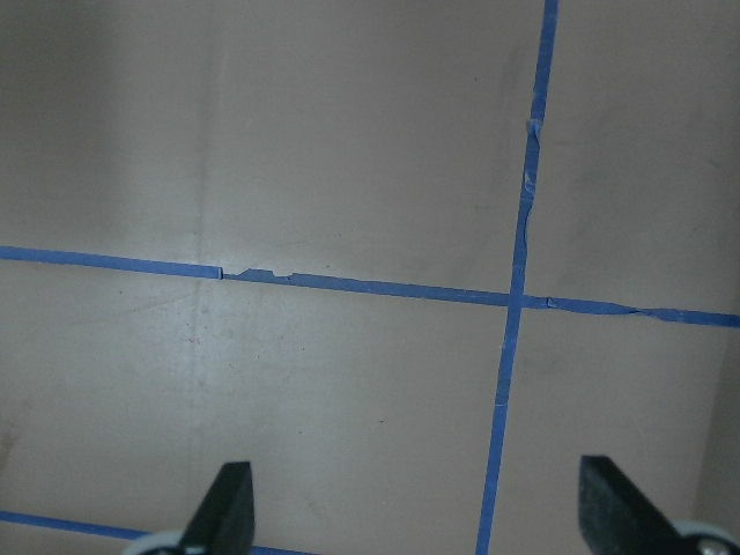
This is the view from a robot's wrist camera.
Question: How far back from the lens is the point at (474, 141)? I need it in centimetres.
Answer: Around 40.0cm

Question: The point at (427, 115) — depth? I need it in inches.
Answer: Around 15.7in

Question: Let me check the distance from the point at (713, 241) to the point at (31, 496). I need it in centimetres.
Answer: Around 60.4cm

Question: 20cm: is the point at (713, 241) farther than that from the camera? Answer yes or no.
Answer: Yes

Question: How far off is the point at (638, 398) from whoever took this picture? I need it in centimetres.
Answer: Around 41.8cm

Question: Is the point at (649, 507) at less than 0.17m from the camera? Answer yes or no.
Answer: Yes

